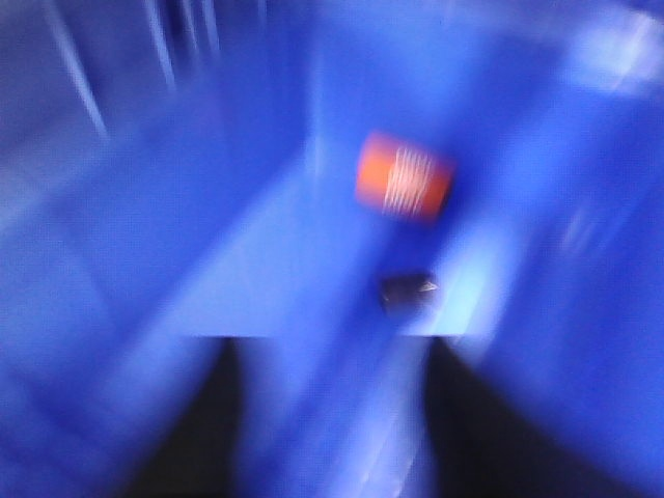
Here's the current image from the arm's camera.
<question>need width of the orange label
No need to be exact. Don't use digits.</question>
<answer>Eight centimetres</answer>
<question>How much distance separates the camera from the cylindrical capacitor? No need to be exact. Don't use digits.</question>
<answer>Thirty-eight centimetres</answer>
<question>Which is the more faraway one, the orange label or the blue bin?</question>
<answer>The orange label</answer>
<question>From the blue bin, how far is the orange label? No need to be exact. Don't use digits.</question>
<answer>Twenty centimetres</answer>
